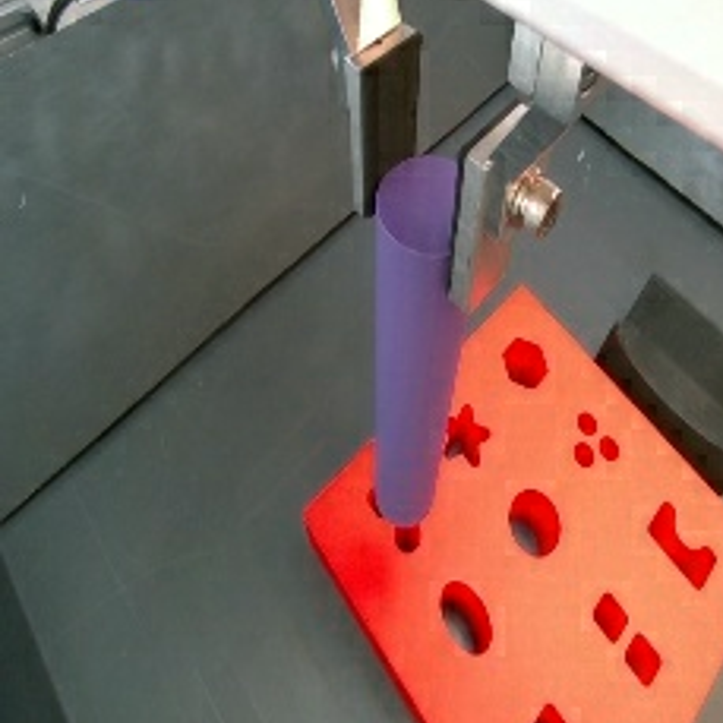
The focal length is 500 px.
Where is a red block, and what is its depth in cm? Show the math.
Position in the image: (677, 604)
Edges: (404, 691), (671, 445)
Size in the image = sqrt((671 - 404)**2 + (691 - 445)**2) = 363 px
Real size ~ 23.3 cm
Distance from the camera = focal length * real size / size in the image = 500 * 23.3 / 363 = 32.1 cm
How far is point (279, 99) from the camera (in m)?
0.443
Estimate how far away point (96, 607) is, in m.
0.348
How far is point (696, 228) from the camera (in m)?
0.514
